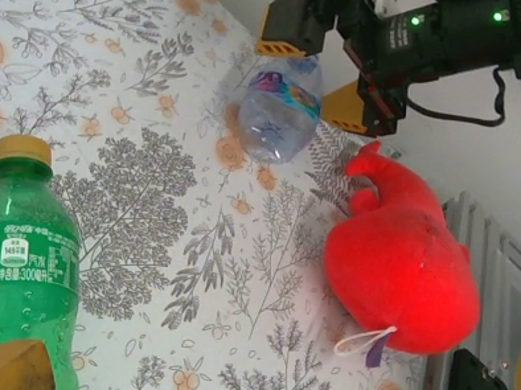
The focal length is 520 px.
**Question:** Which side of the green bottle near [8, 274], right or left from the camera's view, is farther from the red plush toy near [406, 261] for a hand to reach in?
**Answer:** Left

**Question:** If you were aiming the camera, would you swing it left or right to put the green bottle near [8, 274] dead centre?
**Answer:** Left

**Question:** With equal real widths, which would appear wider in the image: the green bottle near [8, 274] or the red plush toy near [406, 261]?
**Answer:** The green bottle

